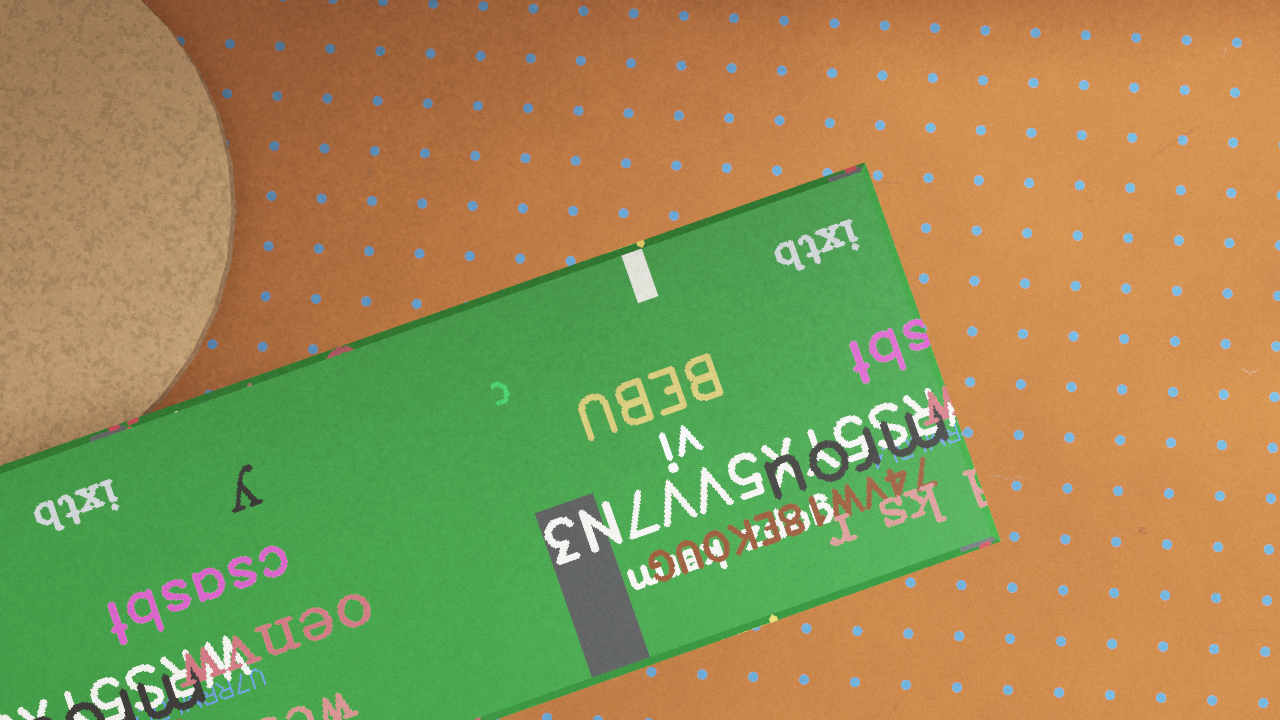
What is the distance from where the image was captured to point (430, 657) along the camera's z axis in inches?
7.29

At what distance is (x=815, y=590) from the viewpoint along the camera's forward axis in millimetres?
185

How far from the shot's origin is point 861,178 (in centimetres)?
18.7

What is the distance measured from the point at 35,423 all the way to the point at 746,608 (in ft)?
0.643

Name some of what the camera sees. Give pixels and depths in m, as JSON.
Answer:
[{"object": "box", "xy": [503, 489], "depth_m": 0.186}]

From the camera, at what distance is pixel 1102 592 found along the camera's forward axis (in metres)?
0.346

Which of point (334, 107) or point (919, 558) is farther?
point (334, 107)

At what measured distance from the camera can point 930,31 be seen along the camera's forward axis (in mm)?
350

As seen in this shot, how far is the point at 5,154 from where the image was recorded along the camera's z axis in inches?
13.62

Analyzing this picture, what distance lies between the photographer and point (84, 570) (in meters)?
0.186

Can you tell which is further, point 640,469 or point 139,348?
point 139,348

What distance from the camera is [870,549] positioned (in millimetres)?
185

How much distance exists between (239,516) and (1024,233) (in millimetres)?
197

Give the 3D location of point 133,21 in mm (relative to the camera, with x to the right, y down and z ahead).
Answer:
(-88, -59, 347)

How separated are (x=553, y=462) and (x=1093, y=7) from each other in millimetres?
199

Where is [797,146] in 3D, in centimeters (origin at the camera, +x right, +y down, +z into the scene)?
(2.8, -3.7, 34.9)

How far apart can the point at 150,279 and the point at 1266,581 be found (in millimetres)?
200

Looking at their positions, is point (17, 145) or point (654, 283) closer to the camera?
point (654, 283)
